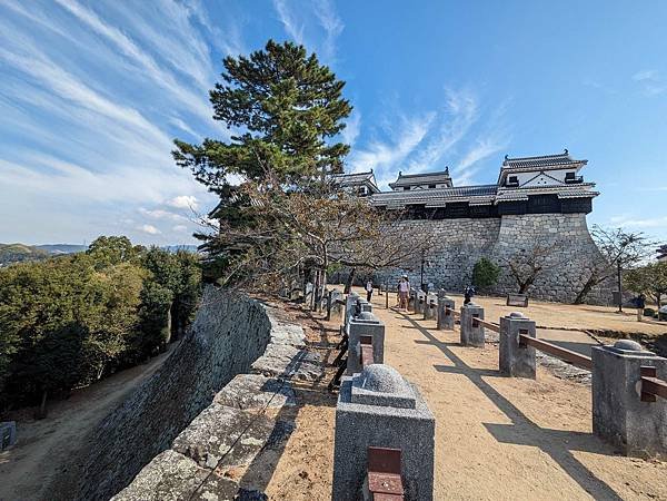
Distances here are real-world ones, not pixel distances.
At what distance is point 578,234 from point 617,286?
3.44m

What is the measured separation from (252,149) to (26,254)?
83859 mm

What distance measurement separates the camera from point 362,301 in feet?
19.3

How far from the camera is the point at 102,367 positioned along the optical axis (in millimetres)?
16609

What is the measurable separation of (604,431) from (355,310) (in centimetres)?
359

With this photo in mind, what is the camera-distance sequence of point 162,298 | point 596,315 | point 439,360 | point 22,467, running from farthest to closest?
point 162,298 → point 596,315 → point 22,467 → point 439,360

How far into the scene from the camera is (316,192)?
10.3 metres

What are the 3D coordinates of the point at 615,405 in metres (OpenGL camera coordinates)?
(2.43, -1.34, -2.72)

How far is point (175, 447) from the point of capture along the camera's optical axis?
7.80 feet

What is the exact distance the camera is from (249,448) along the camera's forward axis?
8.18 feet

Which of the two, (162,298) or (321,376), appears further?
(162,298)

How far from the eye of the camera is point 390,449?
1.46 metres

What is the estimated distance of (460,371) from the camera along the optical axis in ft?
16.1

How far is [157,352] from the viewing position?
2056cm

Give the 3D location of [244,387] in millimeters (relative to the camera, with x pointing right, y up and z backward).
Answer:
(-936, -1435, -3303)

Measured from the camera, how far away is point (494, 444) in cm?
279

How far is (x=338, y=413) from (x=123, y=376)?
20.0 meters

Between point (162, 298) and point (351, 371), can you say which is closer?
point (351, 371)

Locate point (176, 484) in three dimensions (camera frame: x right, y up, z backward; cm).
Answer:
(-102, -152, -205)

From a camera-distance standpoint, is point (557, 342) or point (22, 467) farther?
point (22, 467)

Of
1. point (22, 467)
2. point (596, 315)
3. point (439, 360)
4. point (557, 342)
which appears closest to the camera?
point (439, 360)

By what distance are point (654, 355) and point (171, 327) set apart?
2650 cm

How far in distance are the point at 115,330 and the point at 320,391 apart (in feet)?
53.0
